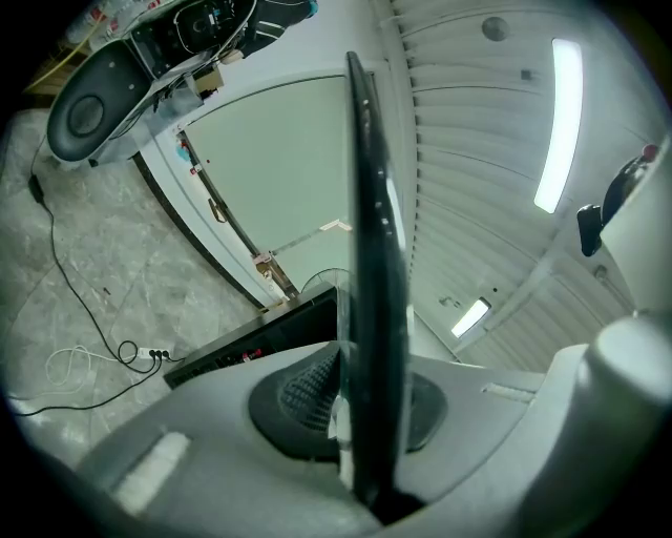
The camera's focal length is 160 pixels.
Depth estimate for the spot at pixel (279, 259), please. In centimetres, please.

214.6 centimetres

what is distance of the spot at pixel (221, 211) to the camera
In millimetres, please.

1439 millimetres

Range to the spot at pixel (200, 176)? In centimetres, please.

114.6 centimetres

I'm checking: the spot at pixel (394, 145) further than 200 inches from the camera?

no

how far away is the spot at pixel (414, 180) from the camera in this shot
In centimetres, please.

196.8 centimetres

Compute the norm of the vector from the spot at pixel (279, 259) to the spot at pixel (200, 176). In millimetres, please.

1389 millimetres

